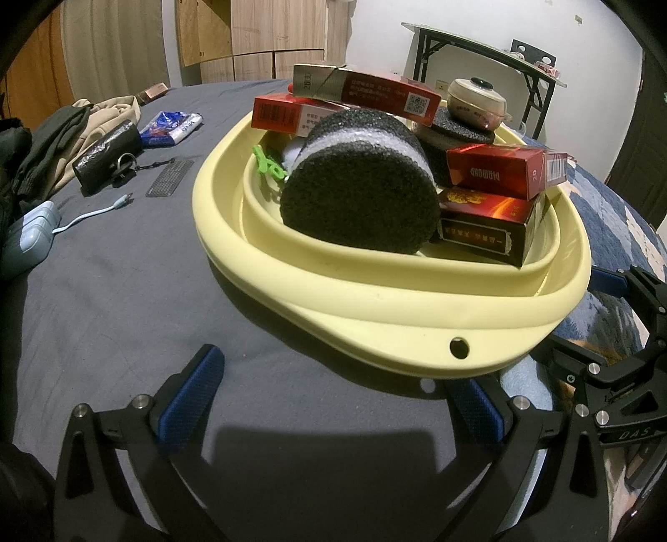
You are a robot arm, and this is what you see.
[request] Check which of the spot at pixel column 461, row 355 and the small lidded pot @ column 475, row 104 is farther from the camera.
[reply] the small lidded pot @ column 475, row 104
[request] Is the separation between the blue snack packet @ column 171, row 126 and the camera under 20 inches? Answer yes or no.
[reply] yes
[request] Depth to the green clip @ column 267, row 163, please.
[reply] 5.8 inches
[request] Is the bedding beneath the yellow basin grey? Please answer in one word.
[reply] Yes
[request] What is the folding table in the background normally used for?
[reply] It is normally used as a portable surface on which to place items or work.
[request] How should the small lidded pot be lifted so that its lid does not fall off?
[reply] It should be held upright by its body and kept level while it is lifted.
